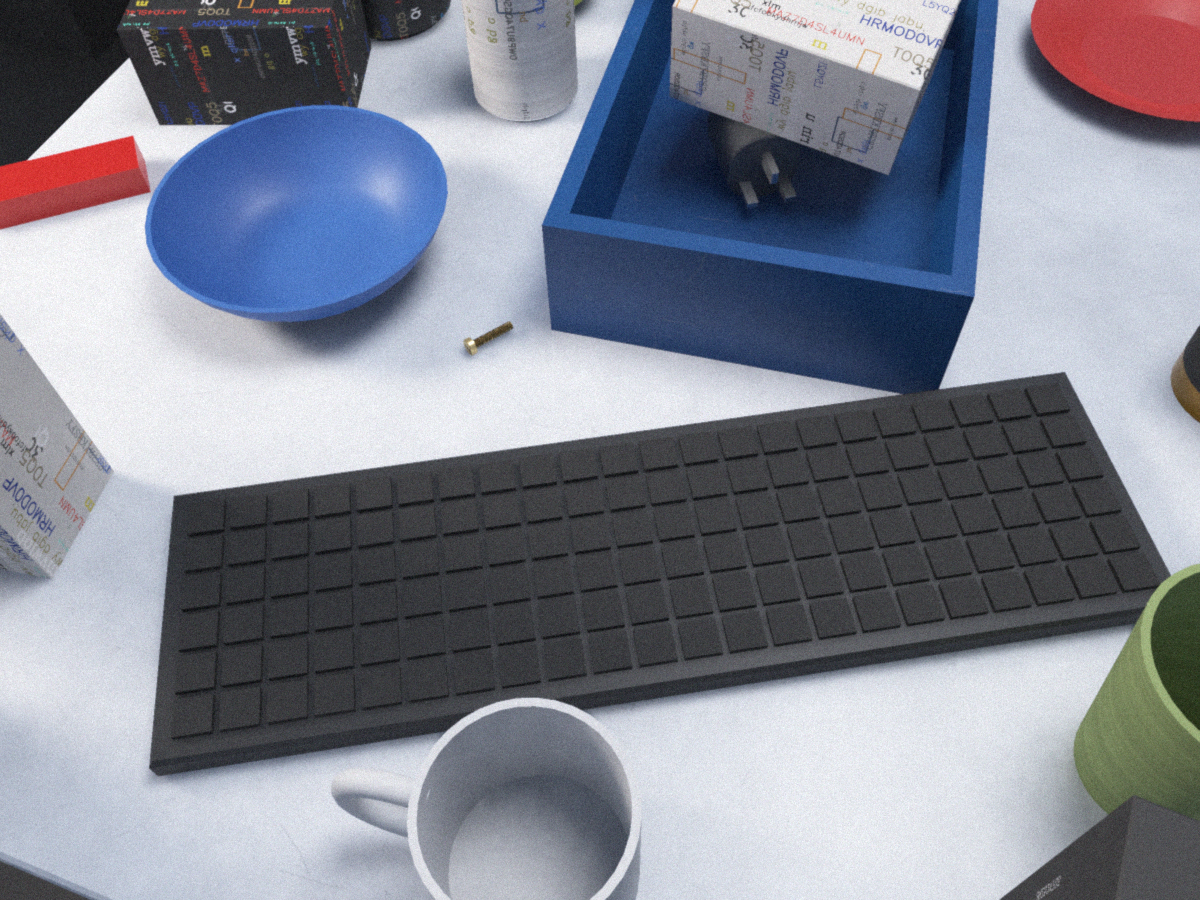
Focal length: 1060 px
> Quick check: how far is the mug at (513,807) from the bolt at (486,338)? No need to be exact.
About 0.24m.
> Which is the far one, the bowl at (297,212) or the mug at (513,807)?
The bowl.
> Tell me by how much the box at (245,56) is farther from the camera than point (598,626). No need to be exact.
About 0.18m.
